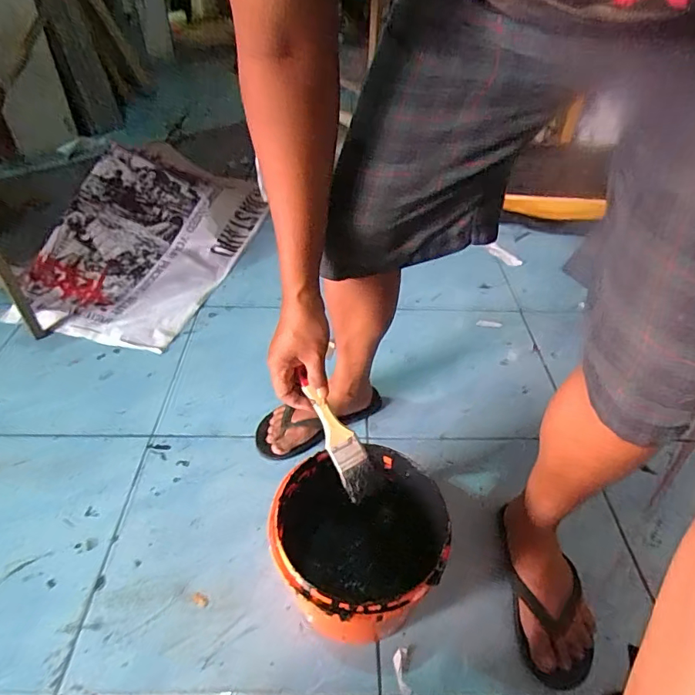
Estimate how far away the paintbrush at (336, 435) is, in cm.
54.8
